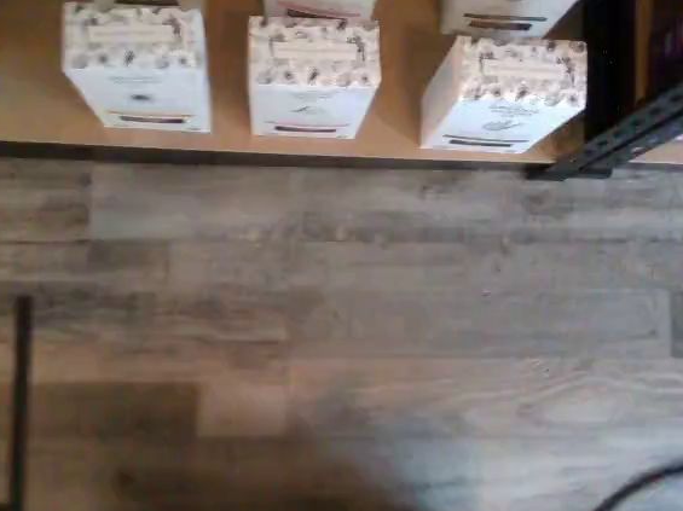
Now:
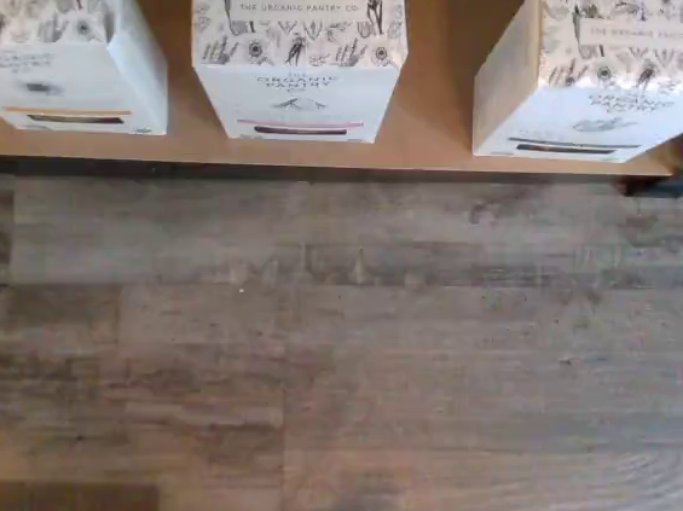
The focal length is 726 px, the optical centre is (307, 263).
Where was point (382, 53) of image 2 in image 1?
[365, 79]
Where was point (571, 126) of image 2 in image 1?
[481, 126]
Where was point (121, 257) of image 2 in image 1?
[170, 221]
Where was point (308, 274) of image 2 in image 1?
[305, 234]
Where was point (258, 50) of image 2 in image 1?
[290, 75]
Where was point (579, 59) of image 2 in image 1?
[483, 84]
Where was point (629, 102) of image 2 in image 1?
[514, 110]
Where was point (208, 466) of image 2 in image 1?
[234, 370]
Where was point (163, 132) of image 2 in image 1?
[208, 130]
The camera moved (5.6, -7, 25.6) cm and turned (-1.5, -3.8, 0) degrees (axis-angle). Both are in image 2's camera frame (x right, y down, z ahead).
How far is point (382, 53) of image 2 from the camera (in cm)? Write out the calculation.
In image 1: (365, 79)
Lens distortion: small
Without the rotation = (365, 79) rotated by (1.5, 3.8, 0) degrees = (414, 57)
Shift in x = 414 − 382 = 32 px
Pixels from centre = 414 − 307 = 107 px
Depth = (focal length × move right − pixels from centre × move ahead) ÷ shift = (726 × 5.6 − 107 × 25.6) ÷ 32 = (4065.6 − 2739.2) ÷ 32 = 1326.4 ÷ 32 = 41.5 cm
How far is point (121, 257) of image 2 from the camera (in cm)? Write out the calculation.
In image 1: (170, 221)
Lens distortion: small
Without the rotation = (170, 221) rotated by (1.5, 3.8, 0) degrees = (219, 202)
Shift in x = 219 − 121 = 98 px
Pixels from centre = 219 − 307 = -88 px
Depth = (focal length × move right − pixels from centre × move ahead) ÷ shift = (726 × 5.6 − (-88) × 25.6) ÷ 98 = (4065.6 − (-2252.8)) ÷ 98 = 6318.4 ÷ 98 = 64.5 cm
